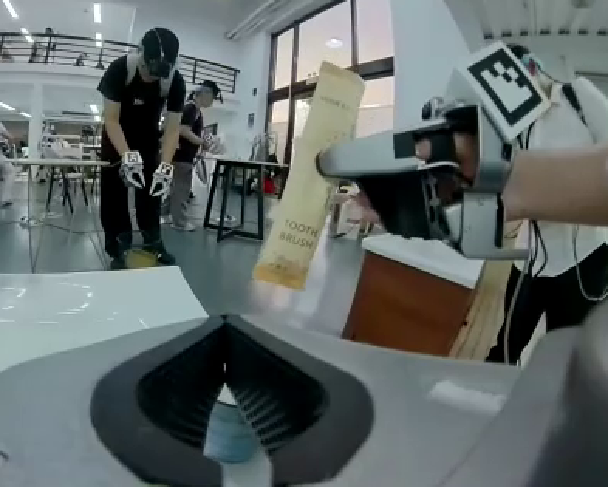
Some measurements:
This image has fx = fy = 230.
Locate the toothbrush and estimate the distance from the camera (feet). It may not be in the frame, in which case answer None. column 305, row 181, 0.6ft
